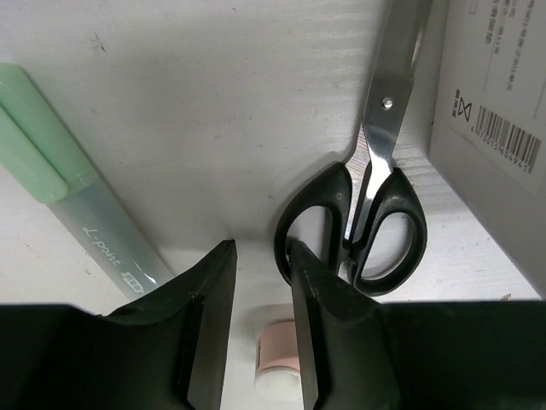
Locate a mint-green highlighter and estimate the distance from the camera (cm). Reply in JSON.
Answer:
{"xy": [51, 162], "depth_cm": 11.4}

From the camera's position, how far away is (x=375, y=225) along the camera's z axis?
137mm

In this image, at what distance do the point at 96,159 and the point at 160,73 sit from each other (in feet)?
0.142

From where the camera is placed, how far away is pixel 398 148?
12.4 centimetres

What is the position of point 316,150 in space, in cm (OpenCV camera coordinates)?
(1.5, -2.2, 12.5)

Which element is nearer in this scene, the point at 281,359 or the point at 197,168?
the point at 197,168

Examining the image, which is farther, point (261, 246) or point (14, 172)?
point (261, 246)

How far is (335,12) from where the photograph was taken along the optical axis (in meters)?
0.101

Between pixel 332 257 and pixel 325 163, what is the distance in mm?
43

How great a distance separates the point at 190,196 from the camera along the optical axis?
136mm

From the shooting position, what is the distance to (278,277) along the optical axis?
0.524 ft

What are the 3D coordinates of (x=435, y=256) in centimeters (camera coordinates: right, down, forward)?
(7.4, 2.1, 15.2)

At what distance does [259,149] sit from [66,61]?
0.231 ft

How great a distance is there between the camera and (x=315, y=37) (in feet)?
0.344

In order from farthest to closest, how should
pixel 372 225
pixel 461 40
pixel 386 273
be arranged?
pixel 386 273
pixel 372 225
pixel 461 40

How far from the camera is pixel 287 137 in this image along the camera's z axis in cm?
12.3

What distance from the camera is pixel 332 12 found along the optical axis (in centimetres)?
10.1

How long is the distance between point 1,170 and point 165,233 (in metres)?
0.067

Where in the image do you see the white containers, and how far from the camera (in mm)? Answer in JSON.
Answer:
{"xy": [495, 94], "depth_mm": 79}
